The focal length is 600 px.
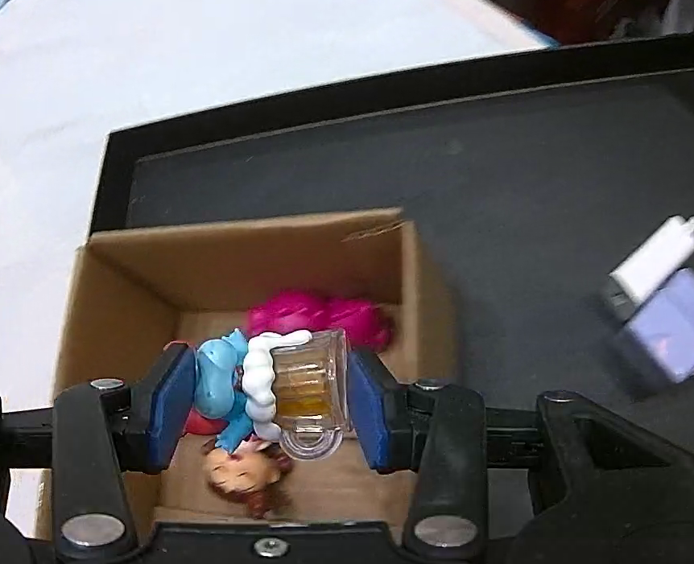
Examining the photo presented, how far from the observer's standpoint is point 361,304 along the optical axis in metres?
0.267

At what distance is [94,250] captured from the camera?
248 millimetres

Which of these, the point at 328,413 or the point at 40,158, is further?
the point at 40,158

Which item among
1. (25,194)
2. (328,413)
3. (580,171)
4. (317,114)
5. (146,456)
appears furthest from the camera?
(25,194)

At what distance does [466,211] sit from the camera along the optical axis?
0.312 m

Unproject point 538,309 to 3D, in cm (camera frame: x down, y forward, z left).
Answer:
(1.5, 28.8, -9.5)

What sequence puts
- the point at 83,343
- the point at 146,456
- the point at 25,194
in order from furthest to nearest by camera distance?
the point at 25,194, the point at 83,343, the point at 146,456

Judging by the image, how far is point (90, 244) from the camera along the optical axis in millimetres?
245

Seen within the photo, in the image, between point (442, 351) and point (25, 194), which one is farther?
point (25, 194)

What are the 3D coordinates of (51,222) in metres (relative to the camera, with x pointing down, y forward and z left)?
(-0.039, 0.383, 0.206)

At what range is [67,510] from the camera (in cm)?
5.9

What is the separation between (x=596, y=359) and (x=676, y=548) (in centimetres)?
23.6

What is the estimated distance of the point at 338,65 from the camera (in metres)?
0.371

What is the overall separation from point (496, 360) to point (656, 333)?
81 mm

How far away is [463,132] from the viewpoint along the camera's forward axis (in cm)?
32.6

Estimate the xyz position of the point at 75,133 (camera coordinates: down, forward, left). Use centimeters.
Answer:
(-10.9, 40.8, 20.3)

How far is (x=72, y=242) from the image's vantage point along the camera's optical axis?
14.63 inches

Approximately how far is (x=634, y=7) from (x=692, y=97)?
1.319ft

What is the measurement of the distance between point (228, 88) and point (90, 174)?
0.379 ft

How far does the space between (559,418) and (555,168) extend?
24.8cm

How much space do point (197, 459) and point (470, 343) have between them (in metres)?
0.148

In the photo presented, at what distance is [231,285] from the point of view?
27.5 centimetres

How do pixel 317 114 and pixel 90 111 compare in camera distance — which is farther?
pixel 90 111
